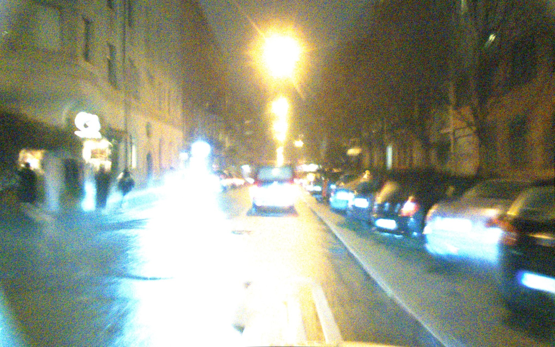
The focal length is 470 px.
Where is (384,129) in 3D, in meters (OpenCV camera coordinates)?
(7.45, -2.81, 33.86)

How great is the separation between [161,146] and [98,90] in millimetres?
14086

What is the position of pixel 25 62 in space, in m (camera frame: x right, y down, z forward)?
(-8.85, -3.56, 16.06)

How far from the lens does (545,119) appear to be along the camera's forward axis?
20764 millimetres

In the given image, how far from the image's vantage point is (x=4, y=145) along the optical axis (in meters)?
14.7

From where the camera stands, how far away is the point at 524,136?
74.0 feet

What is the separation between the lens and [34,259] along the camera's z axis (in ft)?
27.2

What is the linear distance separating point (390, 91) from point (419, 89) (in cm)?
423

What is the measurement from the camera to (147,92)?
1141 inches

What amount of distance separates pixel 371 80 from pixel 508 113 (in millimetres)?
7161

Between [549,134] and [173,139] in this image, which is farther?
[173,139]

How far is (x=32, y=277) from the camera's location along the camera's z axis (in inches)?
274

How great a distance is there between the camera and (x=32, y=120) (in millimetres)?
16752

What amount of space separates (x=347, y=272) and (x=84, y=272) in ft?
13.8

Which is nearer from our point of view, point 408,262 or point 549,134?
point 408,262

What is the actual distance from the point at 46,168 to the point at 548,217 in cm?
1770

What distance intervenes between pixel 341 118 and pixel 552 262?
38069mm

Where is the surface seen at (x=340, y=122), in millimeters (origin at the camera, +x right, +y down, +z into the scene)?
(4257, -3330, 34009)

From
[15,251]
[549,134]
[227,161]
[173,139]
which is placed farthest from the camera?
[227,161]

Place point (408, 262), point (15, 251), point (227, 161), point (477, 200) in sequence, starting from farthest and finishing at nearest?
point (227, 161) → point (15, 251) → point (408, 262) → point (477, 200)

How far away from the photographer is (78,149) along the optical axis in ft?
59.6

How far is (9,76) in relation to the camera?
16.0 m

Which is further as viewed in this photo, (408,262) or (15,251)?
(15,251)
